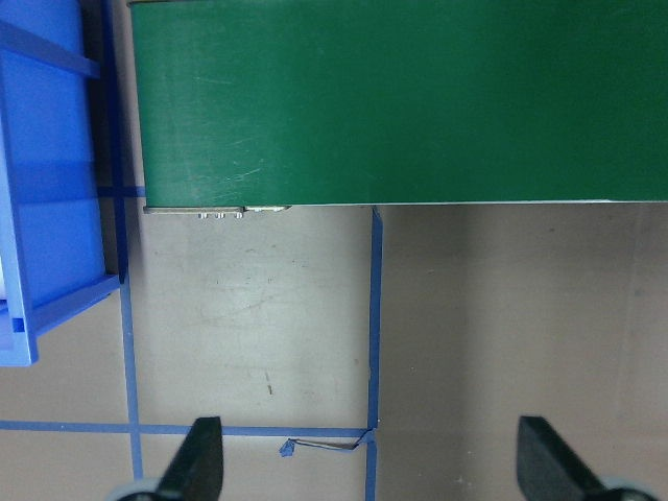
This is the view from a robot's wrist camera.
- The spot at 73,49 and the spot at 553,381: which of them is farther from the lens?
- The spot at 553,381
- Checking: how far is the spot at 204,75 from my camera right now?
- About 36.2 cm
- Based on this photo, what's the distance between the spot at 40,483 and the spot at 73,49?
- About 43.2 cm
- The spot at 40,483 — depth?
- About 50.3 cm
